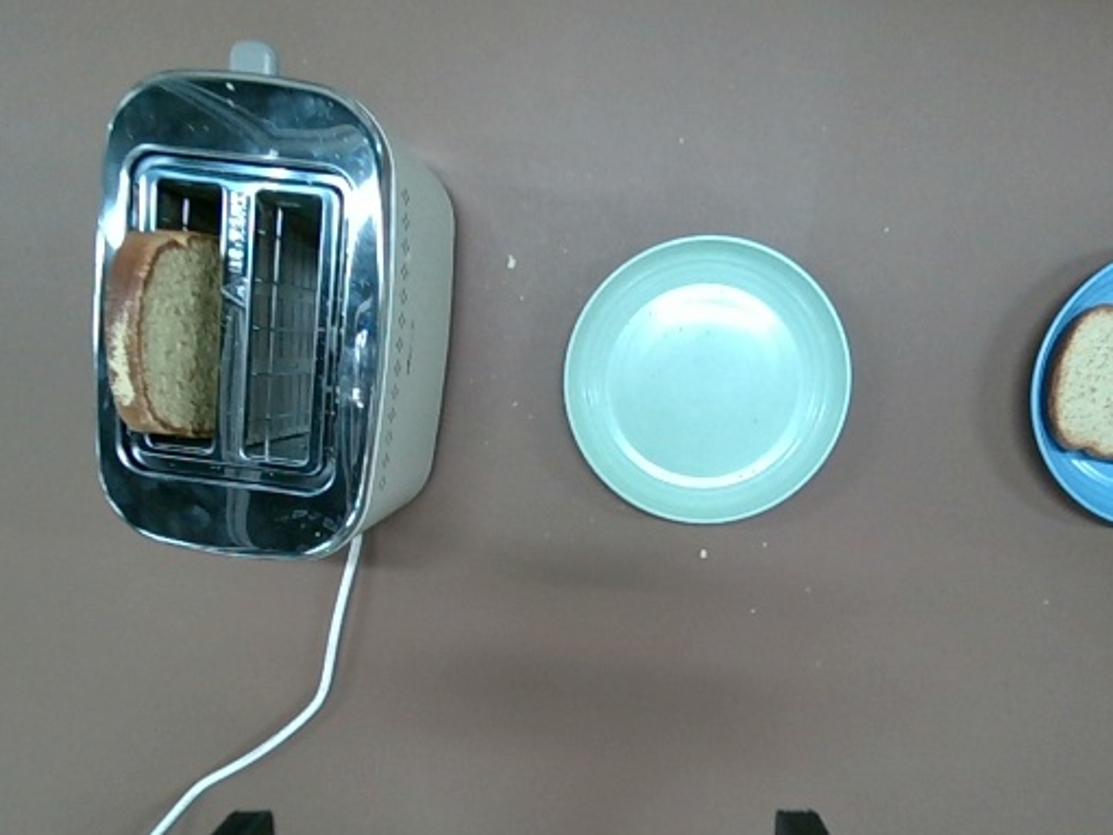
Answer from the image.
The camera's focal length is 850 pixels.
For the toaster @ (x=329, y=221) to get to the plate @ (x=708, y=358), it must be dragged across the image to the right.
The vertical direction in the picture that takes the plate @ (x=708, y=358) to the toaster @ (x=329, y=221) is up.
